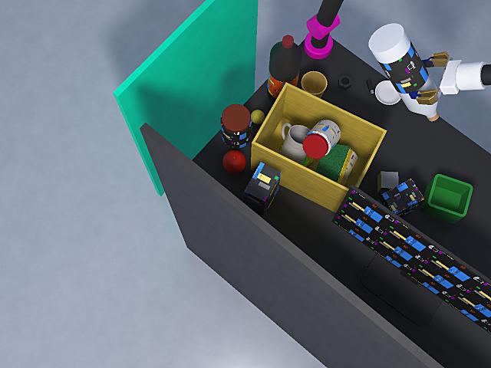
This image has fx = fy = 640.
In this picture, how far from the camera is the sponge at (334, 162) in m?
1.78
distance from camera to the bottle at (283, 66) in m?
1.73
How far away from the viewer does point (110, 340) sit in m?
2.60
